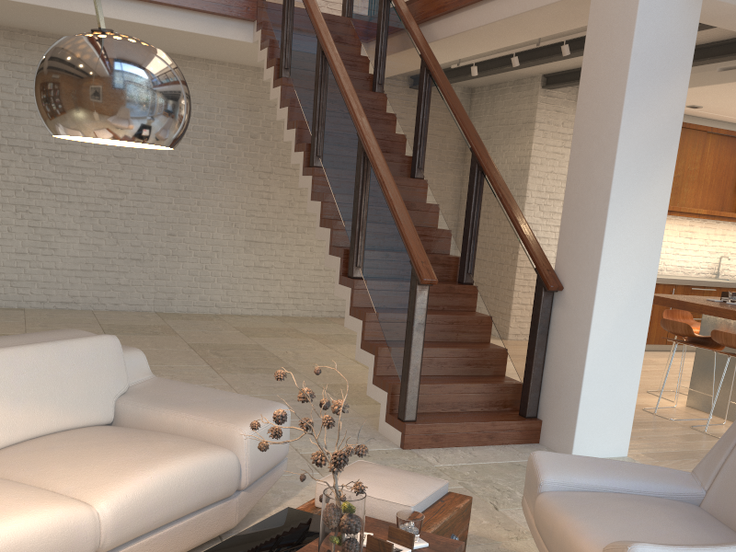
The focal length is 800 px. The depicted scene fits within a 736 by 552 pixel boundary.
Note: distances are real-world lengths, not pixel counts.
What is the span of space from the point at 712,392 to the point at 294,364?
3567mm

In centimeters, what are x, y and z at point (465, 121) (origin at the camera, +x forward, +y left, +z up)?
(621, -73, 113)

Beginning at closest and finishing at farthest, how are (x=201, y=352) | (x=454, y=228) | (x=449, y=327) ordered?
1. (x=449, y=327)
2. (x=454, y=228)
3. (x=201, y=352)

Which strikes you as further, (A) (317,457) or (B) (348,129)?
(B) (348,129)

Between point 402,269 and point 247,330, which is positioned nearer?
point 402,269

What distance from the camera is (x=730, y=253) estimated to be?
429 inches

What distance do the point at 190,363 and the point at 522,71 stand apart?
5093 millimetres

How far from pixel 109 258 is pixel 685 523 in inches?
308

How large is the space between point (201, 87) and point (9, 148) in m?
2.15

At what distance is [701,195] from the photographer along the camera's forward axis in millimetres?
10066

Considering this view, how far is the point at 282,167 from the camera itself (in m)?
9.99

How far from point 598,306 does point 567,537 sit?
94.6 inches

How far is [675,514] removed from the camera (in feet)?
9.12

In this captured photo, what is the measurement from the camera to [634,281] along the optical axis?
4.87 metres

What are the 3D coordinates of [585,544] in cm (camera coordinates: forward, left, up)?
(248, -70, -86)

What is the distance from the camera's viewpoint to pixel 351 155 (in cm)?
589

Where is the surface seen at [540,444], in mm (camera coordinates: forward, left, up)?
(5138, -1133, -1099)

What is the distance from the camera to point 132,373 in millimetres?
3796

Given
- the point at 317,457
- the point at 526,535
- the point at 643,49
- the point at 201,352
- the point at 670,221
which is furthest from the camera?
the point at 670,221

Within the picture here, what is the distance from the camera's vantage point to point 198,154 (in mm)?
9595

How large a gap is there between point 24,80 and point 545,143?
5.66 metres

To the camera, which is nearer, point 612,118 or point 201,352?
point 612,118

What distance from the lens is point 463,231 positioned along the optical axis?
243 inches
